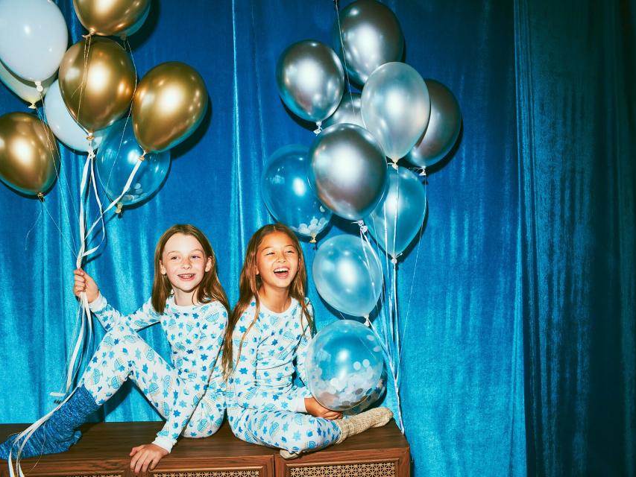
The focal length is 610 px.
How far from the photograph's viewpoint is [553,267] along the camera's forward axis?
107 inches

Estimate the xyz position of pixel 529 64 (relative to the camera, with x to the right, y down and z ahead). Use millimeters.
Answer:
(932, -769, 2695)

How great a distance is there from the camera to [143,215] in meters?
2.65

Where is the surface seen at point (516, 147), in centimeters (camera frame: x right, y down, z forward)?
(91, -42, 279)

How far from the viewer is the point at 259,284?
252cm

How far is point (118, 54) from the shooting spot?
7.32ft

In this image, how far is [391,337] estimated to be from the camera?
2710mm

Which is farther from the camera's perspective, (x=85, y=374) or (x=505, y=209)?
(x=505, y=209)

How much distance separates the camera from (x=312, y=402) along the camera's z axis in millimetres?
2353

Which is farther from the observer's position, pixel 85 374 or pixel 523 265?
pixel 523 265

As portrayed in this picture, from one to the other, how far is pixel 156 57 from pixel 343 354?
1526 mm

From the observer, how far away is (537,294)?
106 inches

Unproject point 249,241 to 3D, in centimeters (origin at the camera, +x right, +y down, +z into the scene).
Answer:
(-29, 1, 255)

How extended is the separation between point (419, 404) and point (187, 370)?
107 cm

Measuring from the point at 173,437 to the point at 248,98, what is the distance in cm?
143

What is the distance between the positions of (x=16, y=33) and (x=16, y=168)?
50cm

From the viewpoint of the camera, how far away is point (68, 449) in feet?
7.38

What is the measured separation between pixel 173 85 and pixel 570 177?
68.5 inches

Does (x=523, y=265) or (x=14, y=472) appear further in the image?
(x=523, y=265)

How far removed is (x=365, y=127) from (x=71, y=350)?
158cm

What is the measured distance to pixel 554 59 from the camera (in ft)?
8.85
